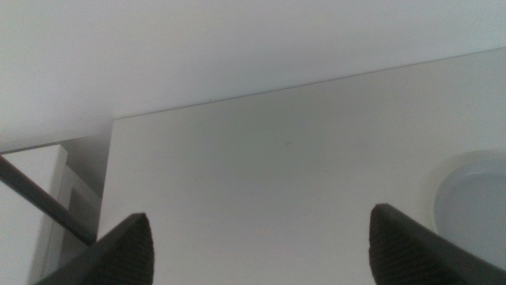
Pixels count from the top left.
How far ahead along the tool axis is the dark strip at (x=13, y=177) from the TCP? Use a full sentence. Projected onto the approach axis, the distance from the fingertips to the dark strip at (x=13, y=177) comes to 22.6 cm.
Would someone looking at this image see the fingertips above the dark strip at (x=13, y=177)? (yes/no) No.
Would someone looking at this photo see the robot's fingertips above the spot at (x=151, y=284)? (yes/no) Yes.
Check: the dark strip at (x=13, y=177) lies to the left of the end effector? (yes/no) yes
